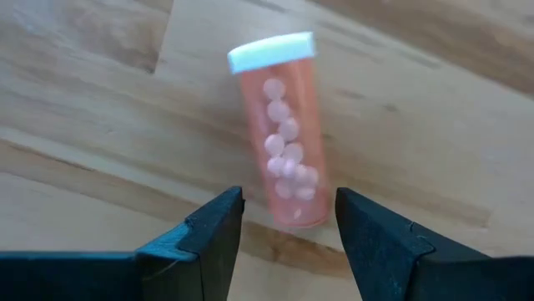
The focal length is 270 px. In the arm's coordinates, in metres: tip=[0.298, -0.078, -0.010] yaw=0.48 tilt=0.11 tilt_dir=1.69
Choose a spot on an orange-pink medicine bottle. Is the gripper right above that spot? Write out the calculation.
Orange-pink medicine bottle: pixel (279, 133)
Going straight down, the gripper lands at: (293, 199)
Gap right in the picture ≈ -0.006 m
Gap up in the picture ≈ 0.028 m
Picture right, in the arm's axes = (cos(yaw), sin(yaw)) = (cos(0.48), sin(0.48)) = (0.887, 0.462)
Picture up, in the arm's axes = (-sin(yaw), cos(yaw)) = (-0.462, 0.887)
Move = gap right × picture right + gap up × picture up = -0.006 × (0.887, 0.462) + 0.028 × (-0.462, 0.887) = (-0.018, 0.022) m
Goal = tip + move = (0.298, -0.078) + (-0.018, 0.022) = (0.280, -0.056) m
Distance to move = √((-0.018)² + 0.022²) = 0.028 m
Lined up (within 0.02 m)? 0.028 ≥ 0.02, so no
